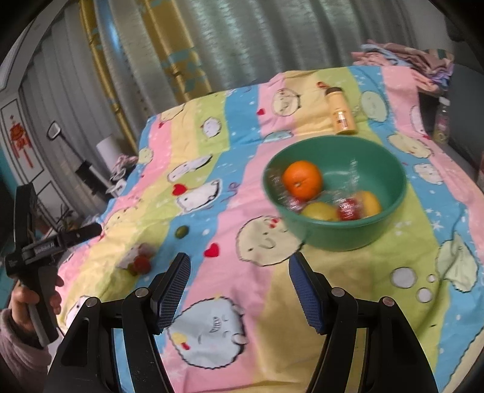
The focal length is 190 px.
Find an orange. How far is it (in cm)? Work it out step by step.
Position in the image: (301, 178)
Edges: (292, 163), (314, 197)
Apparent span = √((314 - 292)² + (197 - 163)²) = 40 px
Real span ≈ 6.3 cm
Depth = focal length × real span / apparent span = 190 × 6.3 / 40 = 29.9 cm
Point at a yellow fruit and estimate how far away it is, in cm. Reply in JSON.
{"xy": [316, 210], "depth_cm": 21.4}
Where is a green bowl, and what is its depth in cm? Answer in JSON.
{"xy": [382, 173], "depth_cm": 23.3}
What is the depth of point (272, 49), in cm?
72.2
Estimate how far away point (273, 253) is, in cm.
23.8
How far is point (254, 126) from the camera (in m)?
0.586
